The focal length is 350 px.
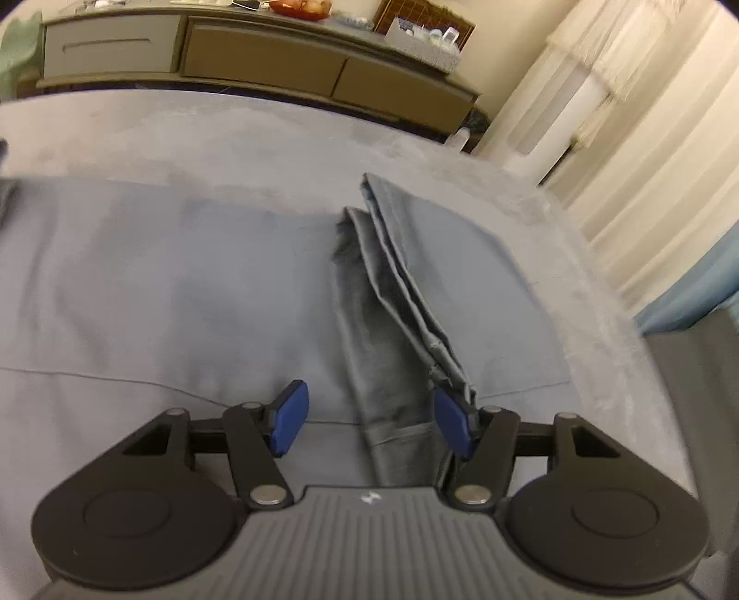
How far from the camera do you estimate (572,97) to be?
104.5 centimetres

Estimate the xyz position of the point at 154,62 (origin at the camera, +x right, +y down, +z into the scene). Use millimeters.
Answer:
(-712, -836, 733)

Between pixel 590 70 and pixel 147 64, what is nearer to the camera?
pixel 147 64

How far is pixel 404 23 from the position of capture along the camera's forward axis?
2.826ft

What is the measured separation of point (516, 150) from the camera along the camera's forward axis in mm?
1350

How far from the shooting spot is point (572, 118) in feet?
3.69

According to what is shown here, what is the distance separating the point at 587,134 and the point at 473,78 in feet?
1.97

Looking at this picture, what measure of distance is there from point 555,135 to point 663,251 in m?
0.70

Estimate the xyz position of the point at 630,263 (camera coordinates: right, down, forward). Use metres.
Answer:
(1.153, -0.232, 1.201)

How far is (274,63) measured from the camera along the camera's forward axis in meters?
0.86

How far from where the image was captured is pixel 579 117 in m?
1.11

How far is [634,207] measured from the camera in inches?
43.97

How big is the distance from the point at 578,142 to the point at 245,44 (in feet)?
4.61

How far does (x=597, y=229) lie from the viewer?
4.306 feet

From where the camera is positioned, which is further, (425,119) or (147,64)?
(425,119)

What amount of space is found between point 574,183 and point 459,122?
0.67 meters

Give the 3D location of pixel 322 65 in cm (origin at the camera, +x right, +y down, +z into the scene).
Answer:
(-15.6, -81.3, 89.8)

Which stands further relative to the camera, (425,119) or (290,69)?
(425,119)

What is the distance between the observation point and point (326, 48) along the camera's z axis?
0.84 m

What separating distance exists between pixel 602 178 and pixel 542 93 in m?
0.47

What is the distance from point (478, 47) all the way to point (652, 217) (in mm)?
1083
